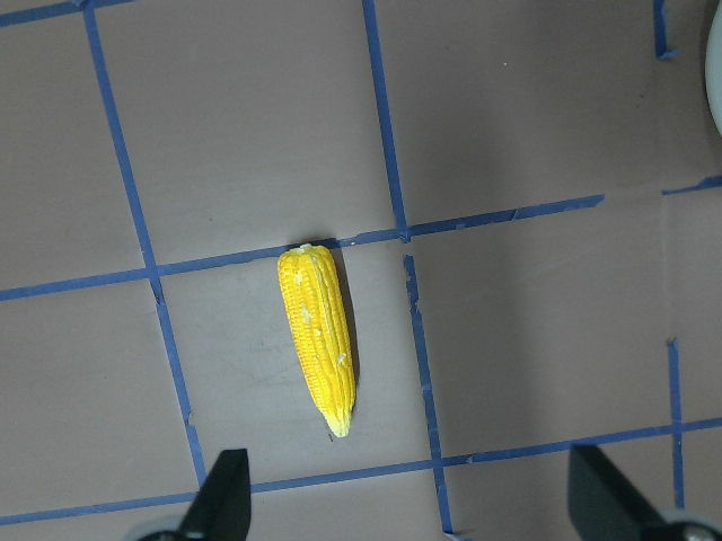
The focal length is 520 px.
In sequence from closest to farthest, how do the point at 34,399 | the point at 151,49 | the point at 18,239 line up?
the point at 151,49 < the point at 18,239 < the point at 34,399

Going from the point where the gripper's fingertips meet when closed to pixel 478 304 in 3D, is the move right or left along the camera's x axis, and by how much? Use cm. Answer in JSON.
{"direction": "right", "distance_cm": 9.6}

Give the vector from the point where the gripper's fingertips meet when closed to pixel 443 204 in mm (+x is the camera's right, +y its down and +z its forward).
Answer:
(60, -120, 318)

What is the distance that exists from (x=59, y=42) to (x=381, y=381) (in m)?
0.422

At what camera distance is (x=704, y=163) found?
468 millimetres

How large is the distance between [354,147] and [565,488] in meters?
0.402

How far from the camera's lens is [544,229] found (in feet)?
1.578

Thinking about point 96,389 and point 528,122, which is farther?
point 96,389

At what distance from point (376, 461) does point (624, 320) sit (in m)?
0.279

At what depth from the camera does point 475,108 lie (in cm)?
46.0

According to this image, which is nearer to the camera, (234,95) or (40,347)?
(234,95)

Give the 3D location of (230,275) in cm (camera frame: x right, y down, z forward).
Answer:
(-12.6, 0.3, 49.5)

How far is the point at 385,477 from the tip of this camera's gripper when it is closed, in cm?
40.5

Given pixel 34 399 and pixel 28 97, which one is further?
pixel 34 399

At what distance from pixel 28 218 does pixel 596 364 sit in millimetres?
554

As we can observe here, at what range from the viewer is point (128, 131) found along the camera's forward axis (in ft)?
1.532

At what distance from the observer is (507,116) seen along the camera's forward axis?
46.1 cm

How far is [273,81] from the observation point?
0.457 metres

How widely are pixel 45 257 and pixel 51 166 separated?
86 mm

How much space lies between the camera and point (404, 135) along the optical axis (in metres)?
0.466

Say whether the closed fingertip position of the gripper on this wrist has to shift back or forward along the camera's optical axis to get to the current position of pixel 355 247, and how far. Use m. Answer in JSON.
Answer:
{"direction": "forward", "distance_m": 0.328}

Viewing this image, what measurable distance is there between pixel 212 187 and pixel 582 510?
41.7 centimetres

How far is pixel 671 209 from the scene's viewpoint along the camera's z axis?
1.562ft

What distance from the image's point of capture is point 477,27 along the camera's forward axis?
1.466 ft

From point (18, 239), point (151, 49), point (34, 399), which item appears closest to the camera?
point (151, 49)

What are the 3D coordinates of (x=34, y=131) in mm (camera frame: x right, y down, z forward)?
(-296, -127, 467)

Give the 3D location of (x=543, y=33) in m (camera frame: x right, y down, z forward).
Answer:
(0.153, -0.205, 0.447)
